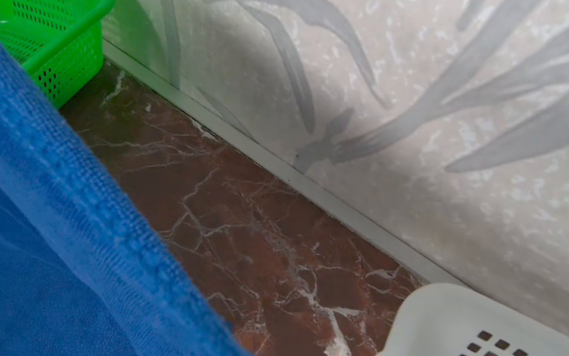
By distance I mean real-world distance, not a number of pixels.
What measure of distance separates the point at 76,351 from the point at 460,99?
1.147 ft

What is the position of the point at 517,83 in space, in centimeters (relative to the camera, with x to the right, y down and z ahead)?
(15.2, -5.9, 27.3)

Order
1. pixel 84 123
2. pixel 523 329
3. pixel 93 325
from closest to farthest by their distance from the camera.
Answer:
pixel 523 329
pixel 93 325
pixel 84 123

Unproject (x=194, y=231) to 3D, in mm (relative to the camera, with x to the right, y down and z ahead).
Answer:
(-89, 49, 389)

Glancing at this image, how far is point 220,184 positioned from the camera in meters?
0.422

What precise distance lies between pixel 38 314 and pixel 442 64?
0.372m

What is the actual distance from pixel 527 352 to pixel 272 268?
19.8 centimetres

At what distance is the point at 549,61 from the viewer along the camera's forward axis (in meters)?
0.254

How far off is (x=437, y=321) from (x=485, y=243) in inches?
5.33

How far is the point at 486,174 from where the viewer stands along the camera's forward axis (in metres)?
0.328

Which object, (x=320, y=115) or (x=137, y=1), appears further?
(x=137, y=1)

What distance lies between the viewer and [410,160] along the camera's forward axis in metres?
0.365

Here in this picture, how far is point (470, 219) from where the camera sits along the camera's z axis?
36.5 cm

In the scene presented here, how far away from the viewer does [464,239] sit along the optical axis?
38.2 centimetres

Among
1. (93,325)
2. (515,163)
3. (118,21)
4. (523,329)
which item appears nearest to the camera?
(523,329)

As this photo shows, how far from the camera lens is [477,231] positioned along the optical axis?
0.368 m

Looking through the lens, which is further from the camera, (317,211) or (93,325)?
(317,211)

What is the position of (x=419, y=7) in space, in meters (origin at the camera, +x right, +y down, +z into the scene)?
(0.093, -0.111, 0.280)

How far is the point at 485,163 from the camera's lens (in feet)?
1.061

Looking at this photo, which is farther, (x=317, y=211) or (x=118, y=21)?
(x=118, y=21)

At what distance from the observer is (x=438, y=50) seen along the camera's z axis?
0.952 ft

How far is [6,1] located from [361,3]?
49.9cm

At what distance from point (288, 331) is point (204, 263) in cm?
9.4
